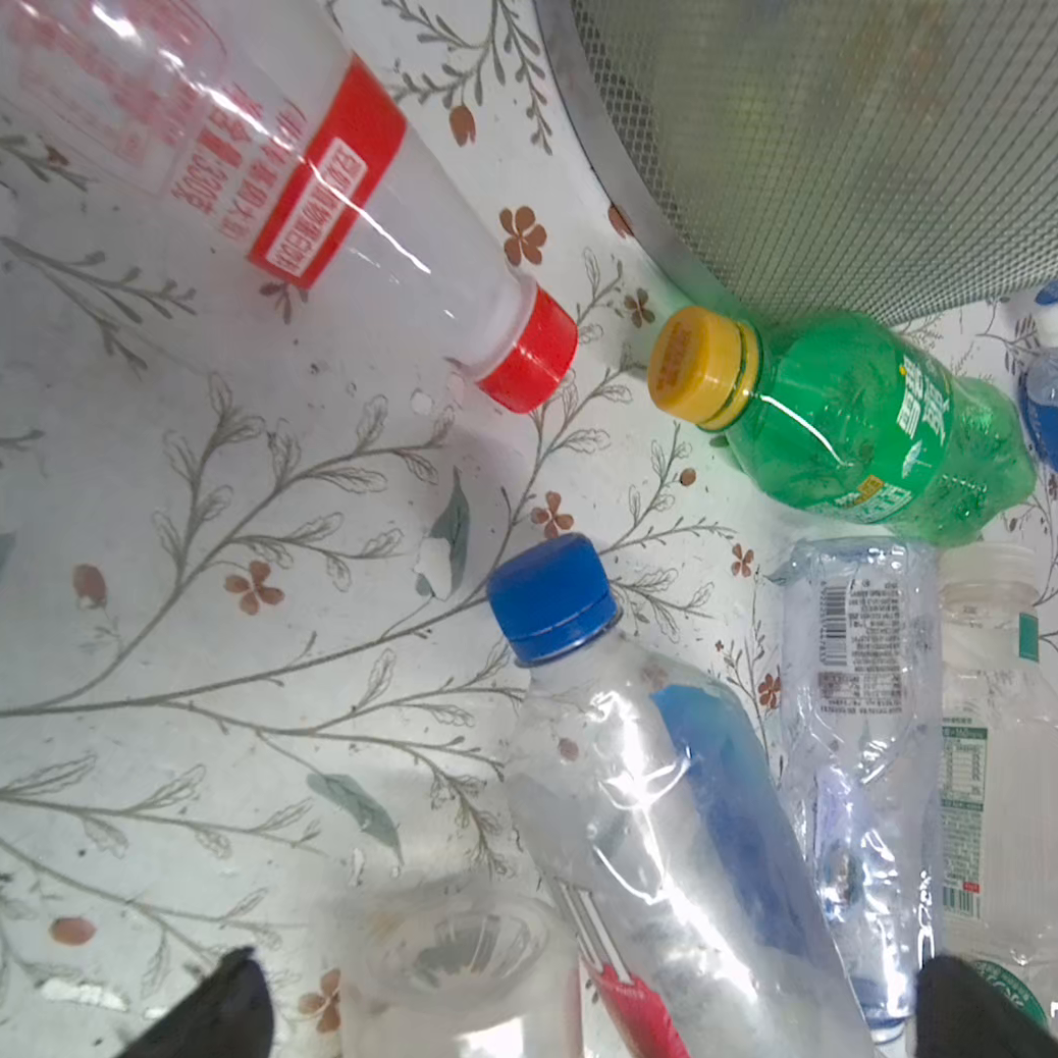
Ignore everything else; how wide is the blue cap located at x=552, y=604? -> 0.028m
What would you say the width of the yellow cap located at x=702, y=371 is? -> 0.031m
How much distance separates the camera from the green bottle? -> 0.212m
